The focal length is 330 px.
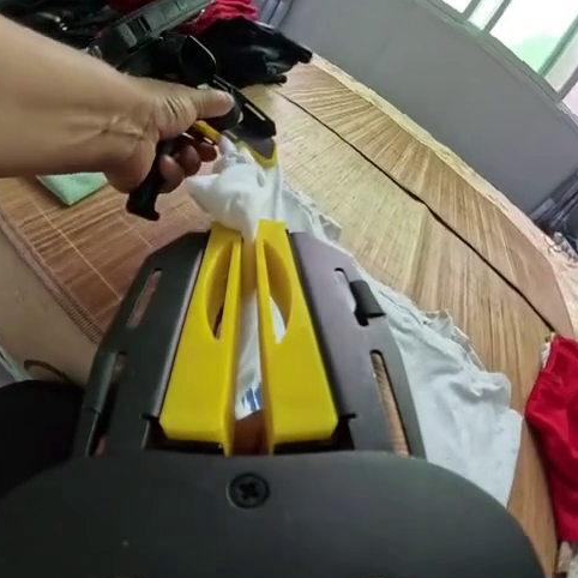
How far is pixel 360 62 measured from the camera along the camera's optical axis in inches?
97.87

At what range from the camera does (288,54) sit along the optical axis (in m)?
0.96

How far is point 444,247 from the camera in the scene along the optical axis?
3.159ft

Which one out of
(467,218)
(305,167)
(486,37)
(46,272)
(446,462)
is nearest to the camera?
(46,272)

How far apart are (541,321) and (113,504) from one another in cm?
140.6

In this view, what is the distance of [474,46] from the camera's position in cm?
207.9

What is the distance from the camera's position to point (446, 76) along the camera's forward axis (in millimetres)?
2297

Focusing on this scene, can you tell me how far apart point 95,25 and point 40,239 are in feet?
2.12

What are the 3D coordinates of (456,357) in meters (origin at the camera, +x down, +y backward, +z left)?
(0.142, -0.624, -0.331)

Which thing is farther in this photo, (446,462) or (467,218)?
(467,218)

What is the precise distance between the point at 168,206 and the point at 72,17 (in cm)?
59.5

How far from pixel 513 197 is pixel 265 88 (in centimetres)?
258.6

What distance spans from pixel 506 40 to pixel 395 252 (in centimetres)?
283.2

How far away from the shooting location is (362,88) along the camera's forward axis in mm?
1818

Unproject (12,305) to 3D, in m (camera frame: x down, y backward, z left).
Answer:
(0.036, -0.363, 0.374)

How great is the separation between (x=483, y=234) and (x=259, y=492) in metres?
1.45

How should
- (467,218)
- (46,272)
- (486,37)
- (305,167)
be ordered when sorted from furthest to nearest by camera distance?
(486,37) > (467,218) > (305,167) > (46,272)

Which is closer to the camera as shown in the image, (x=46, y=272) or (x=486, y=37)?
(x=46, y=272)

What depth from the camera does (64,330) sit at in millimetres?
353

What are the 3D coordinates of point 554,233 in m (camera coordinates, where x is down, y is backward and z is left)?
(-0.395, -2.452, -2.375)

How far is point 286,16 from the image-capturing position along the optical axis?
8.090 ft

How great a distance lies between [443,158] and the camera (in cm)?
166.7

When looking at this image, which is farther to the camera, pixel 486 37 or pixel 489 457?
pixel 486 37
